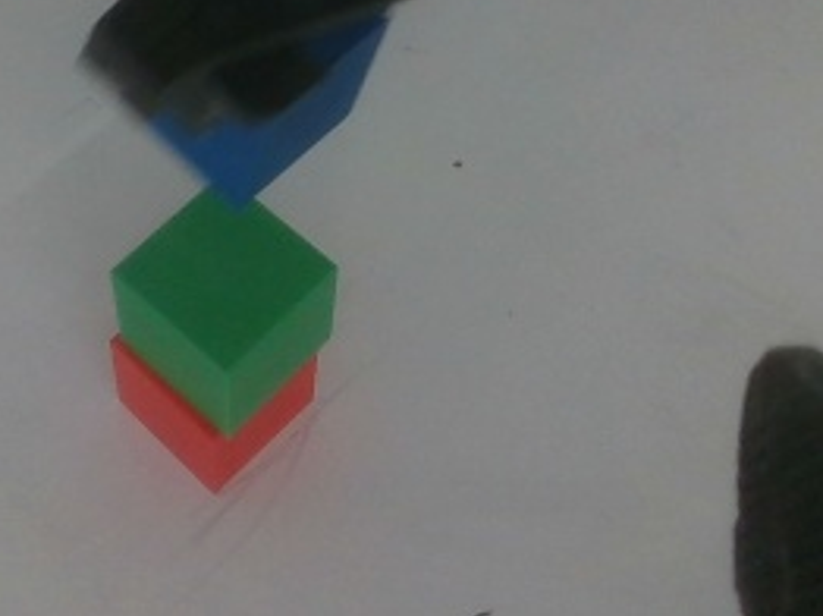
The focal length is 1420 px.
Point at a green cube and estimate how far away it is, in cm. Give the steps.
Position in the image: (227, 284)
Edges: (157, 370), (293, 234)
Apparent span = sqrt((293 - 157)**2 + (370 - 234)**2) = 192 px
True span ~ 6.2 cm
Distance = focal length * true span / apparent span = 1420 * 6.2 / 192 = 45.9 cm
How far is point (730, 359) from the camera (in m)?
0.54
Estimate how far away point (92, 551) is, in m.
0.50
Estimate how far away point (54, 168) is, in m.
0.60
